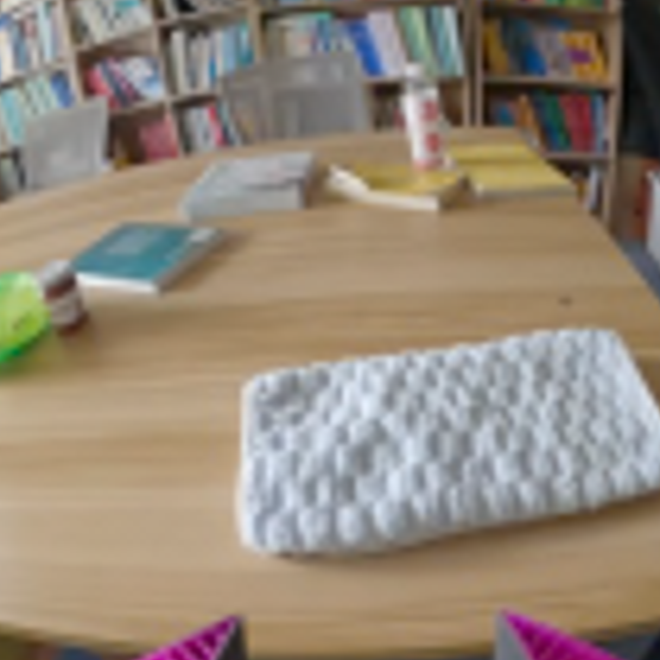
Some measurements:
How far apart are the point at (333, 111) and the round wooden table at (92, 434) in real space, point to point? (Unit: cm) Answer in a sentence. That's roughly 151.4 cm.
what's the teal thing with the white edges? a book
I need to know: is the light grey-white towel at (466, 434) over 79 cm from the camera? no
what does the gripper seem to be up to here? it looks like it's about to handle the folded white cloth on the table.
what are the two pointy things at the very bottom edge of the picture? they're the tips of the gripper's magenta and grey fingers.
